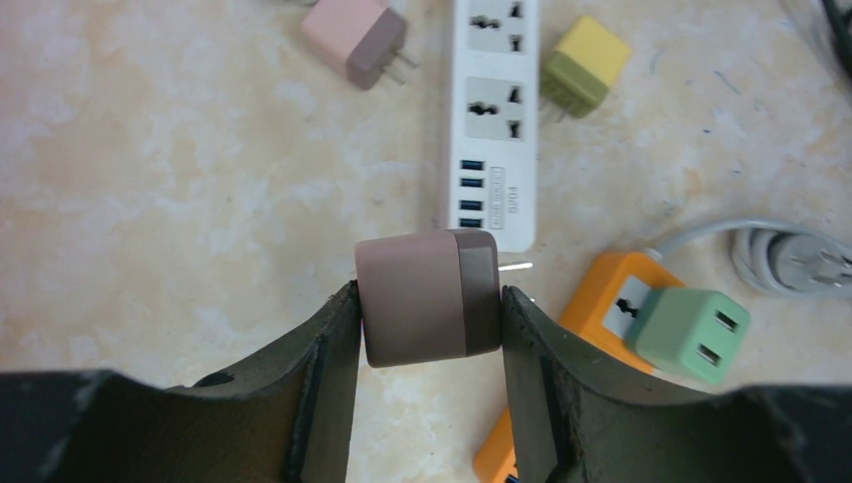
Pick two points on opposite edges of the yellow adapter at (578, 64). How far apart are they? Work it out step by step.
Actual size ≈ 4.0 cm
Edges: (555, 46), (610, 89)
Apparent size = √((610 - 555)² + (89 - 46)²) = 70 px
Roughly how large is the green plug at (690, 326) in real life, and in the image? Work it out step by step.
Actual size ≈ 4.3 cm
Edges: (667, 371), (709, 291)
Apparent size = √((709 - 667)² + (371 - 291)²) = 90 px
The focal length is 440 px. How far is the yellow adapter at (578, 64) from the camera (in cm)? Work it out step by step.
Distance = focal length · actual size / apparent size = 440 · 4.0 / 70 = 25.1 cm
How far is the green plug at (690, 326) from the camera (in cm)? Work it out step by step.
Distance = focal length · actual size / apparent size = 440 · 4.3 / 90 = 21.0 cm
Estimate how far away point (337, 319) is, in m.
0.111
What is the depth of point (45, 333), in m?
0.225
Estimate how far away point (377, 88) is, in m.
0.260
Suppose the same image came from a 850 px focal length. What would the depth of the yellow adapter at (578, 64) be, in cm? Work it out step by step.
Distance = focal length · actual size / apparent size = 850 · 4.0 / 70 = 48.6 cm
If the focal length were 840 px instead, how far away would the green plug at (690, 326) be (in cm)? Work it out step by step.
Distance = focal length · actual size / apparent size = 840 · 4.3 / 90 = 40.1 cm
